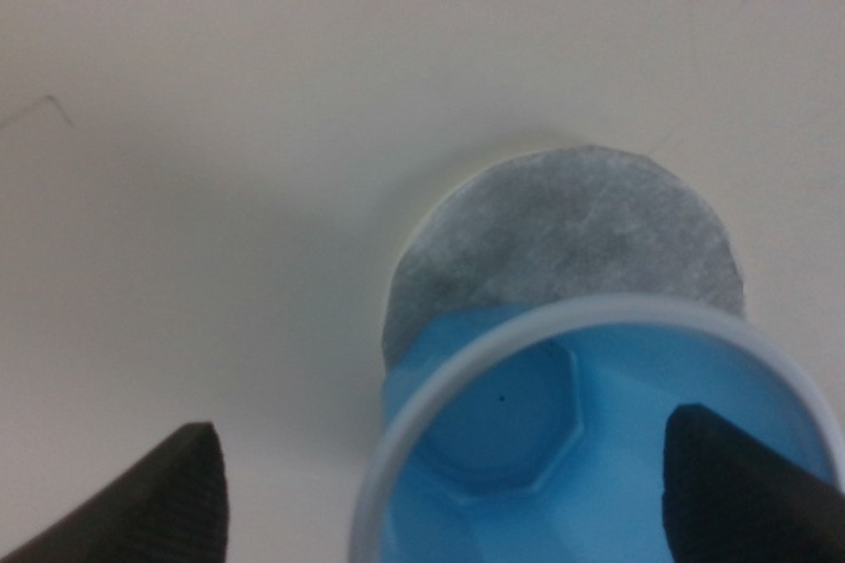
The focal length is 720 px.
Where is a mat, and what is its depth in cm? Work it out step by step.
Location: (570, 223)
Opposite edges: (396, 270), (721, 222)
Size in pixels = √((721 − 396)² + (270 − 222)²) = 329 px
Real size ≈ 8.4 cm
Distance = focal length × real size ÷ size in pixels = 720 × 8.4 ÷ 329 = 18.4 cm
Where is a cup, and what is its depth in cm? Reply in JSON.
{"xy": [556, 462], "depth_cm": 19.0}
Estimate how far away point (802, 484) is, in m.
0.089
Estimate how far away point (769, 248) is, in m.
0.188
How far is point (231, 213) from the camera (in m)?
0.171
